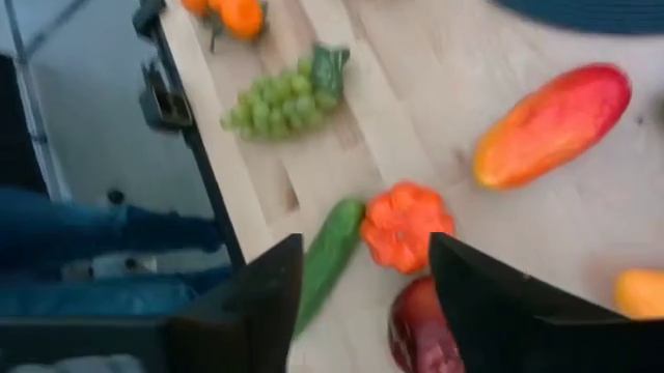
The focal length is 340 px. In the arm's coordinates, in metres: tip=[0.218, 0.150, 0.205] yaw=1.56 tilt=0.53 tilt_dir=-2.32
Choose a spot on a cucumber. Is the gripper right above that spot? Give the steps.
Cucumber: at (333, 247)
Where the gripper would land: (431, 210)
Gap right in the picture ≈ -0.090 m
Gap up in the picture ≈ -0.038 m
Picture right, in the arm's axes = (cos(yaw), sin(yaw)) = (cos(1.56), sin(1.56)) = (0.011, 1.000)
Picture up, in the arm's axes = (-sin(yaw), cos(yaw)) = (-1.000, 0.011)
Move = gap right × picture right + gap up × picture up = -0.090 × (0.011, 1.000) + (-0.038) × (-1.000, 0.011) = (0.037, -0.090) m
Goal = tip + move = (0.218, 0.150) + (0.037, -0.090) = (0.255, 0.060) m
Length of the move = √(0.037² + (-0.090)²) = 0.097 m
Lined up (within 0.02 m)? 0.097 ≥ 0.02, so no
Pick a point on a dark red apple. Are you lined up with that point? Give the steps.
Dark red apple: at (422, 345)
Where the gripper would land: (431, 210)
Gap right in the picture ≈ 0.000 m
Gap up in the picture ≈ -0.089 m
Picture right, in the arm's axes = (cos(yaw), sin(yaw)) = (cos(1.56), sin(1.56)) = (0.011, 1.000)
Picture up, in the arm's axes = (-sin(yaw), cos(yaw)) = (-1.000, 0.011)
Move = gap right × picture right + gap up × picture up = 0.000 × (0.011, 1.000) + (-0.089) × (-1.000, 0.011) = (0.089, -0.001) m
Goal = tip + move = (0.218, 0.150) + (0.089, -0.001) = (0.307, 0.149) m
Length of the move = √(0.089² + (-0.001)²) = 0.089 m
Lined up (within 0.02 m)? 0.089 ≥ 0.02, so no
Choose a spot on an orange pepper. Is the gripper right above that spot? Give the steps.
Orange pepper: at (407, 213)
Where the gripper would land: (431, 210)
Gap right in the picture ≈ -0.018 m
Gap up in the picture ≈ -0.002 m
Picture right, in the arm's axes = (cos(yaw), sin(yaw)) = (cos(1.56), sin(1.56)) = (0.011, 1.000)
Picture up, in the arm's axes = (-sin(yaw), cos(yaw)) = (-1.000, 0.011)
Move = gap right × picture right + gap up × picture up = -0.018 × (0.011, 1.000) + (-0.002) × (-1.000, 0.011) = (0.002, -0.018) m
Goal = tip + move = (0.218, 0.150) + (0.002, -0.018) = (0.220, 0.132) m
Length of the move = √(0.002² + (-0.018)²) = 0.018 m
Lined up (within 0.02 m)? 0.018 < 0.02, so yes
